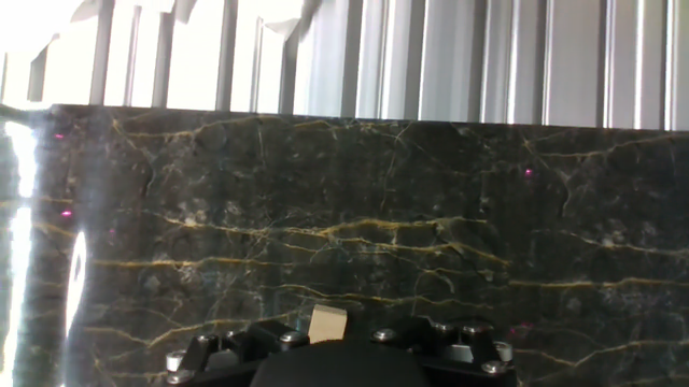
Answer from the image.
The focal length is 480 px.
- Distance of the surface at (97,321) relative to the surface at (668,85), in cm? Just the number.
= 37.7
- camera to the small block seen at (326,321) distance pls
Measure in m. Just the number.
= 0.281
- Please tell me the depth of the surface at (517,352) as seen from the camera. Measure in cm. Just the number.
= 28.8
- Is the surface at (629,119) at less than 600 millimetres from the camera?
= Yes.
